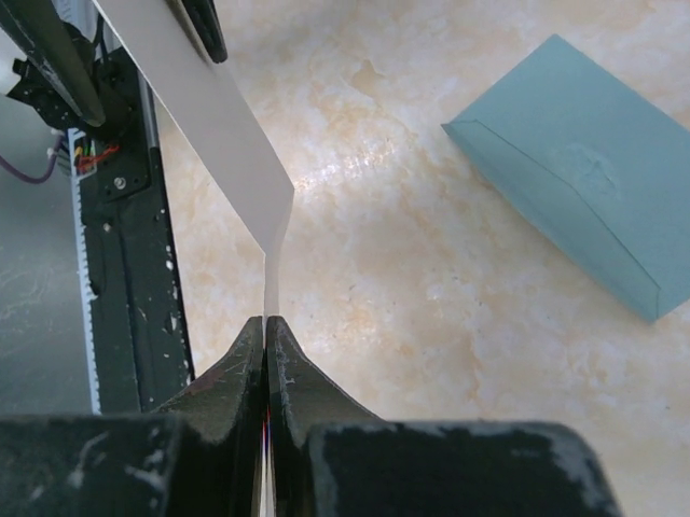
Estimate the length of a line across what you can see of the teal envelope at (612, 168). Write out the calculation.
Actual size ~ 12.4 cm
Edge pixels: (551, 240), (661, 113)
Size in the image = sqrt((661 - 551)**2 + (240 - 113)**2) = 168 px
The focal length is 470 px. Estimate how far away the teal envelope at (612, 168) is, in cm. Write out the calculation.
Distance = focal length * actual size / size in the image = 470 * 12.4 / 168 = 34.7 cm
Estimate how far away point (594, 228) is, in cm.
35.5
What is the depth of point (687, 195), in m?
0.336
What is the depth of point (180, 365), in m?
0.477
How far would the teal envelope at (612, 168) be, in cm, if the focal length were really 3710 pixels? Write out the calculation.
Distance = focal length * actual size / size in the image = 3710 * 12.4 / 168 = 273.8 cm
